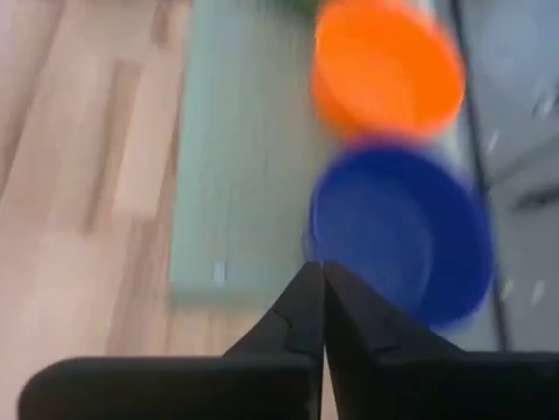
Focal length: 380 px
Which of the two, point (523, 177) or point (370, 173), is further from the camera? Point (523, 177).
Please report the distance between the lens and point (231, 153). Roughly 16.4 inches.
Which has the larger distance to the camera, point (397, 76) or point (489, 27)? Point (489, 27).
Please compare point (142, 161) and point (97, 316) and say which is nearer to the camera. Point (97, 316).
Please give distance of point (489, 27) from point (370, 173). Roughly 89.8 inches.
Calculate the distance from point (523, 177) to point (142, 161). Roughly 73.2 inches.
